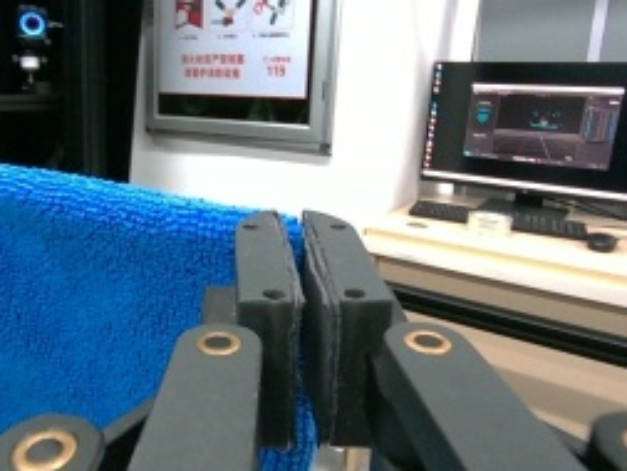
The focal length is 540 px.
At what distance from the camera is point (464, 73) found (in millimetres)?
1630

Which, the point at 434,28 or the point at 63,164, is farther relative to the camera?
the point at 434,28

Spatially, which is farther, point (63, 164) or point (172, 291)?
point (63, 164)

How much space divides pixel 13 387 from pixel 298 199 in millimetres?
1293

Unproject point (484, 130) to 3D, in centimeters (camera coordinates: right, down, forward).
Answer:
(48.8, -30.6, 163.0)

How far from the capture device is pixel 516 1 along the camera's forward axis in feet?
5.685

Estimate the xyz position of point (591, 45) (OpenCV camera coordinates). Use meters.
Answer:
(0.800, -0.554, 1.668)

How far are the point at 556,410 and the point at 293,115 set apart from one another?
0.931 meters

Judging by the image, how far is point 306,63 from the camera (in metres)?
1.349

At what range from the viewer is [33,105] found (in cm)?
128.9

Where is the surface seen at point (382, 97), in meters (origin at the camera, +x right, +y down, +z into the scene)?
(0.175, -0.358, 1.426)

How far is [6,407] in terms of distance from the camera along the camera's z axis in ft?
0.541

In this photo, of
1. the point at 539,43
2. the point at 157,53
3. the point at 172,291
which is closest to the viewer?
the point at 172,291

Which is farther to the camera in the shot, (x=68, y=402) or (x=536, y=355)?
(x=536, y=355)

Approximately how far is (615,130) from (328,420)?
1.616m

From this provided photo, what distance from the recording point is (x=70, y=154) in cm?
136.8

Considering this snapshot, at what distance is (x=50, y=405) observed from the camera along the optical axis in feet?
0.521

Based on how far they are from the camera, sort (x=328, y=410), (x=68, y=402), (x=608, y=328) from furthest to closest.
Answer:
(x=608, y=328)
(x=68, y=402)
(x=328, y=410)

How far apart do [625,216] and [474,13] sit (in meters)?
0.770

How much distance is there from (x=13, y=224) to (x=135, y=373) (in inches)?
2.29

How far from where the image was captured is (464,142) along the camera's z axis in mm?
1665

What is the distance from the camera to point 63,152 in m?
1.430

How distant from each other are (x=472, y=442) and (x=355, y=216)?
4.372ft
